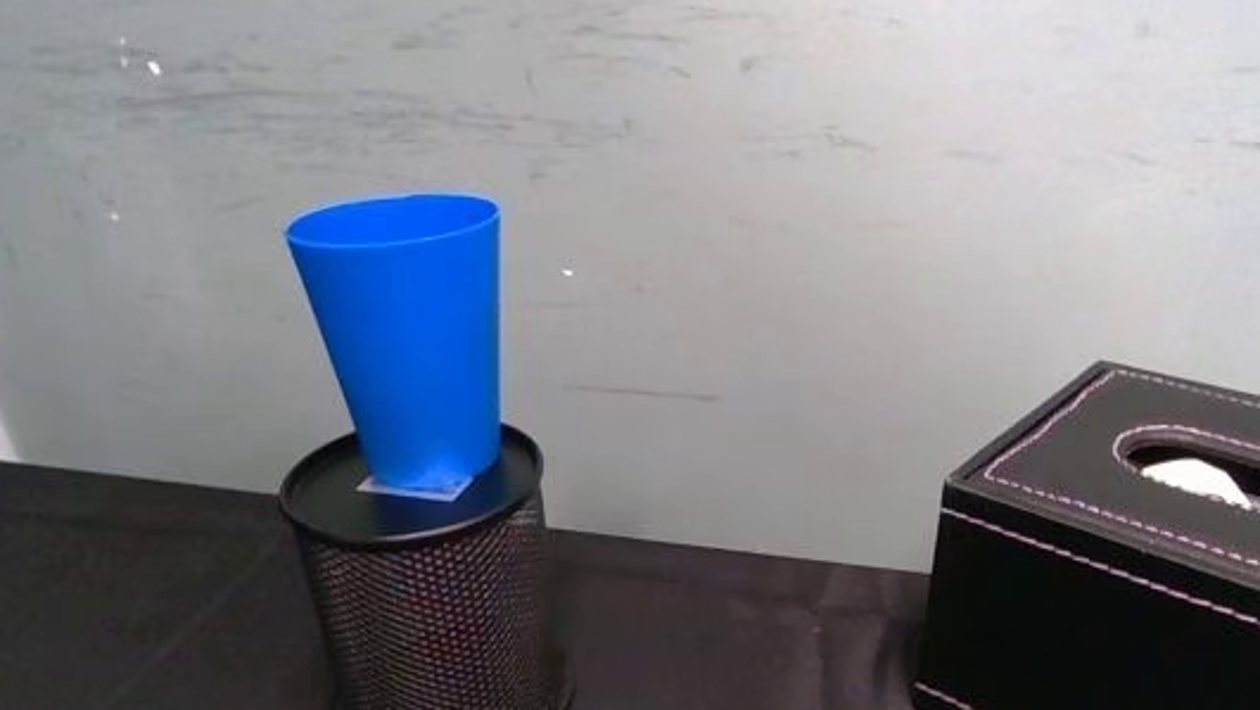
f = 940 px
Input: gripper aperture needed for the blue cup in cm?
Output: 5.0
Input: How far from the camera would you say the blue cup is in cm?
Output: 25.4
